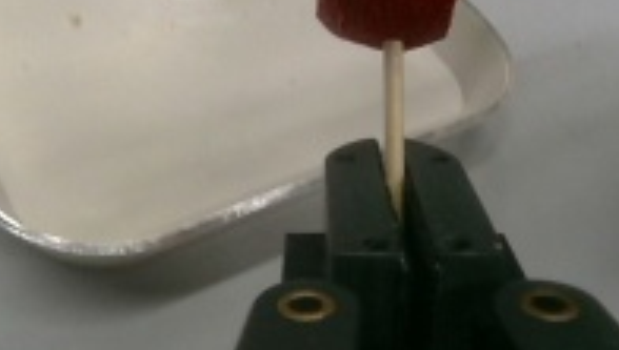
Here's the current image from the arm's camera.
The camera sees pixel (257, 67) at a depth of 19.4 cm.
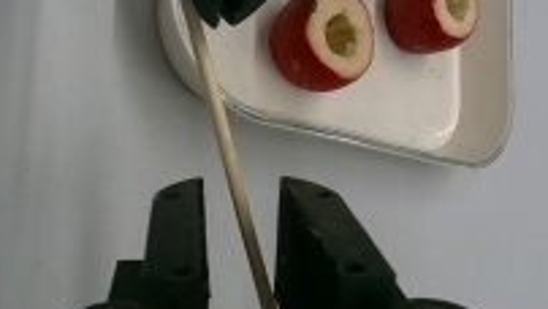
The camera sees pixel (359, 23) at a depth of 17.7 cm.
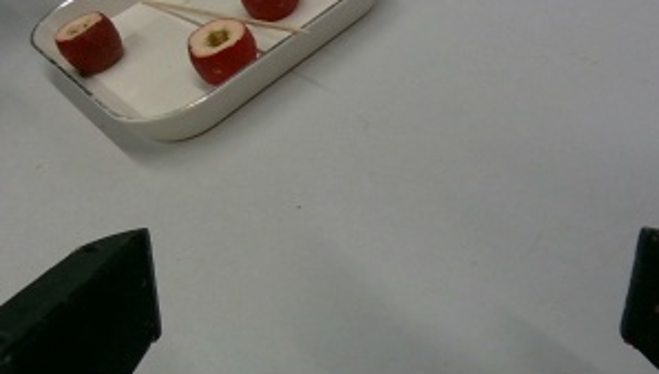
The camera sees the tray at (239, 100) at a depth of 20.5 cm.
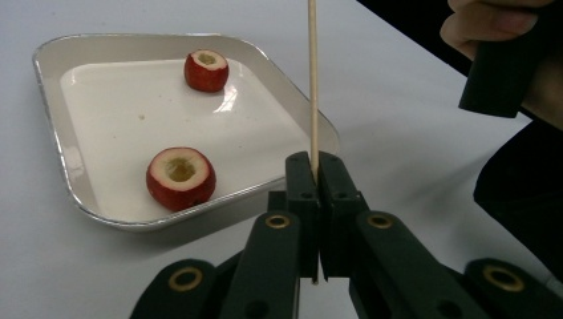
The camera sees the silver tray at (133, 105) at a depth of 17.8 cm.
